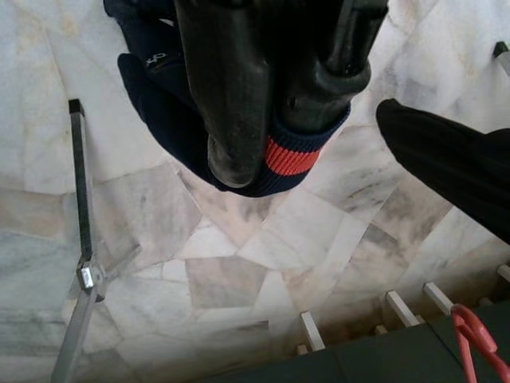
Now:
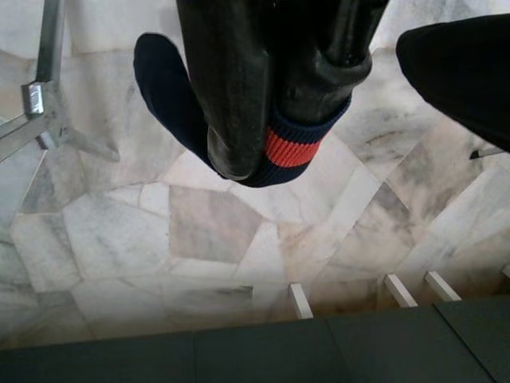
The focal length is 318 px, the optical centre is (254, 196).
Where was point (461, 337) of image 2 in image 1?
[452, 352]
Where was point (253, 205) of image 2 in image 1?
[258, 261]
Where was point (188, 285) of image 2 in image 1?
[212, 328]
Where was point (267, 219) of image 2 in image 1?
[271, 269]
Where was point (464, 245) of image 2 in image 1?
[456, 256]
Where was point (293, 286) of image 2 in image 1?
[303, 315]
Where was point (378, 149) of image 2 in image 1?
[360, 200]
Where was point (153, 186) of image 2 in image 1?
[171, 262]
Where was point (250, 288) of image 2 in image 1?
[266, 322]
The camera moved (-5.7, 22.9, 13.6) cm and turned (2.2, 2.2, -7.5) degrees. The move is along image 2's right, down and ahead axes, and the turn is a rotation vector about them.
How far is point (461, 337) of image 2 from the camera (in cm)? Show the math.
Same point in image 1: (452, 352)
Lens distortion: small
Without the rotation = (452, 352) rotated by (-2.2, -2.2, 7.5) degrees = (417, 388)
Shift in y = 388 - 337 = 51 px
Pixels from centre = 388 - 196 = 192 px
Depth = (focal length * move down - pixels from centre * move ahead) / shift = (318 * 22.9 - 192 * 13.6) / 51 = (7282.2 - 2611.2) / 51 = 4671 / 51 = 91.6 cm
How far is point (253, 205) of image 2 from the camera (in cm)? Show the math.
Same point in image 1: (258, 261)
Lens distortion: small
Without the rotation = (258, 261) rotated by (-2.2, -2.2, 7.5) degrees = (236, 273)
Shift in y = 273 - 205 = 68 px
Pixels from centre = 273 - 196 = 77 px
Depth = (focal length * move down - pixels from centre * move ahead) / shift = (318 * 22.9 - 77 * 13.6) / 68 = (7282.2 - 1047.2) / 68 = 6235 / 68 = 91.7 cm
